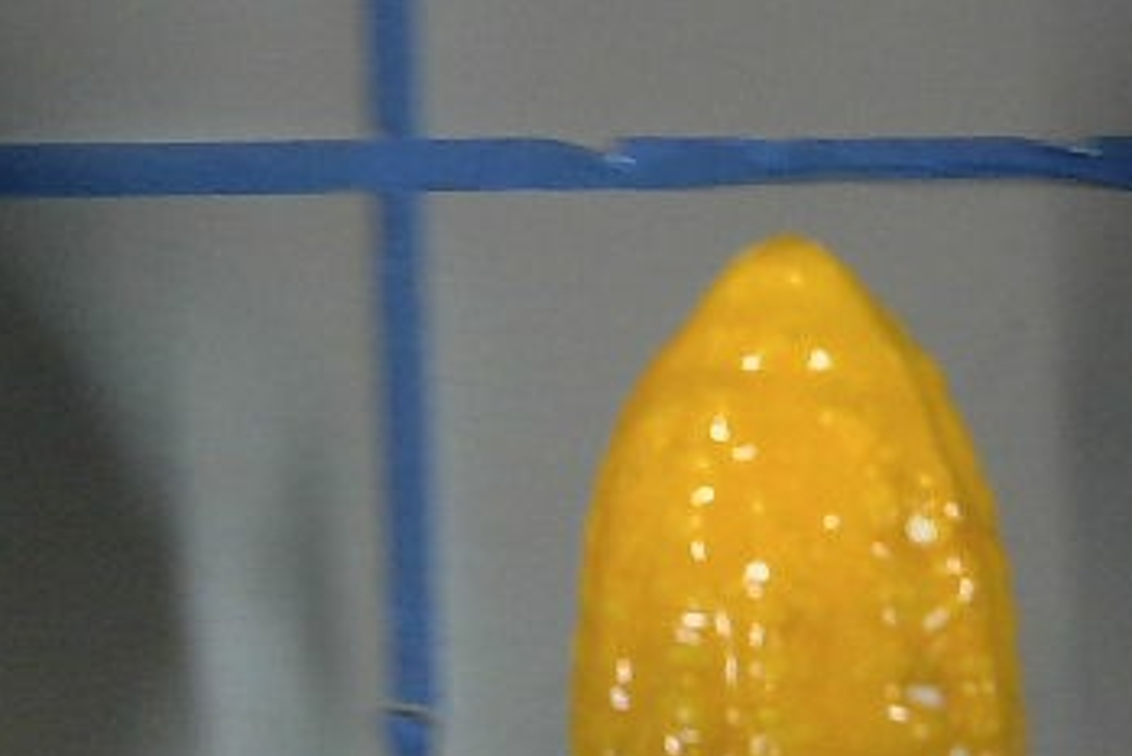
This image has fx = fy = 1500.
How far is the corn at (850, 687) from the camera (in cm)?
13.2
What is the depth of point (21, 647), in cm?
28.6
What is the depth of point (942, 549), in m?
0.128
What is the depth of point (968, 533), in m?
0.130
